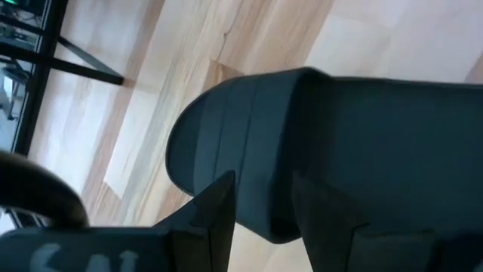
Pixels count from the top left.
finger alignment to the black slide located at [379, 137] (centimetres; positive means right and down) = (6, -1)
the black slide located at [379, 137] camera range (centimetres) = 12
